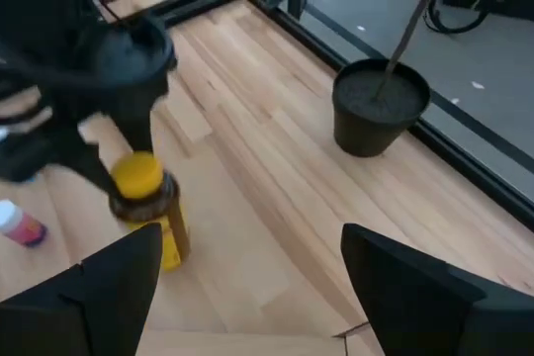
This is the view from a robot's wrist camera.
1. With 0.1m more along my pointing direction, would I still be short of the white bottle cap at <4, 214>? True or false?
true
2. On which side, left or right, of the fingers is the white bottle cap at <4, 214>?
left
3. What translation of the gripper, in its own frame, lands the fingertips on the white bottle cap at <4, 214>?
left by 0.282m, then down by 0.120m, then forward by 0.256m
